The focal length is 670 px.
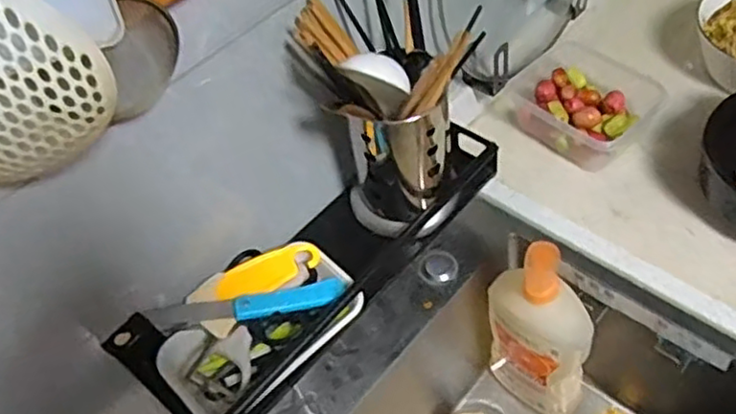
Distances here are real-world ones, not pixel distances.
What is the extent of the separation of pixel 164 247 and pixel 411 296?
257 mm

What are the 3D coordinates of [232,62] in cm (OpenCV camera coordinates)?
(-10.8, -11.7, 55.3)

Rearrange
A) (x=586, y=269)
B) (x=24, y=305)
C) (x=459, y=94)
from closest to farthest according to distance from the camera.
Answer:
(x=24, y=305) < (x=586, y=269) < (x=459, y=94)

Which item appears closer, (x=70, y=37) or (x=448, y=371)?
(x=70, y=37)

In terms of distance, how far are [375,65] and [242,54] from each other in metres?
0.11

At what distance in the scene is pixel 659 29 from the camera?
34.80 inches

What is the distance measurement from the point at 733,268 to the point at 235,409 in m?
0.51

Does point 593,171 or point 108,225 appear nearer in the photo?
point 108,225

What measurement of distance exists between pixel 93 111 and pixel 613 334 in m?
0.61

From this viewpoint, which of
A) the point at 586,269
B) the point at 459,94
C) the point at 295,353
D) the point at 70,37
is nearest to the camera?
the point at 70,37

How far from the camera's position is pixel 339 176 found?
2.358ft

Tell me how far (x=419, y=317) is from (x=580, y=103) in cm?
32.6

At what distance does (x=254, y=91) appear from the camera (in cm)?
59.0

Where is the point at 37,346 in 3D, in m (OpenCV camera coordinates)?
(-0.254, 0.108, 0.552)

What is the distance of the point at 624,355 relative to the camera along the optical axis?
776 millimetres

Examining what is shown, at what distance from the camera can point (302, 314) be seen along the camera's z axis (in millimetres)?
631

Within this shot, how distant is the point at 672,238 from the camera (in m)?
0.70

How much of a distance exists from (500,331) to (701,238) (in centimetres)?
24.0

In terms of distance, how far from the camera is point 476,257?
30.24 inches

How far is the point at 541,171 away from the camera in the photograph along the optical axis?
79.2cm

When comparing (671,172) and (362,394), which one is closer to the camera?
(362,394)

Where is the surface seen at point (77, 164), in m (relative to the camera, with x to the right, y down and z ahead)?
(-0.202, -0.030, 0.492)

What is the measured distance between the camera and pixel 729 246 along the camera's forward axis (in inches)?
26.93
